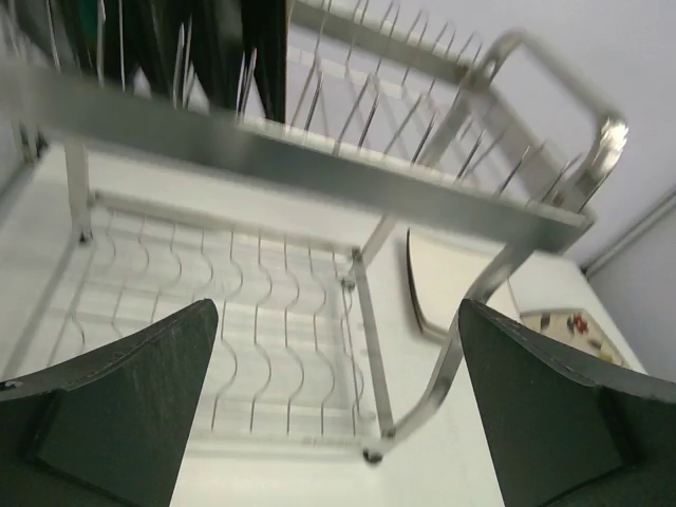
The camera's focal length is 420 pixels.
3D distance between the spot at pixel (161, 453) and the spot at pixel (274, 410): 0.40 m
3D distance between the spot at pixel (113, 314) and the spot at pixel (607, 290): 1.05 m
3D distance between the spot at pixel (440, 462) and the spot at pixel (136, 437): 0.50 m
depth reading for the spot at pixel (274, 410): 0.48 m
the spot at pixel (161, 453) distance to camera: 0.10 m
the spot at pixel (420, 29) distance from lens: 0.59 m
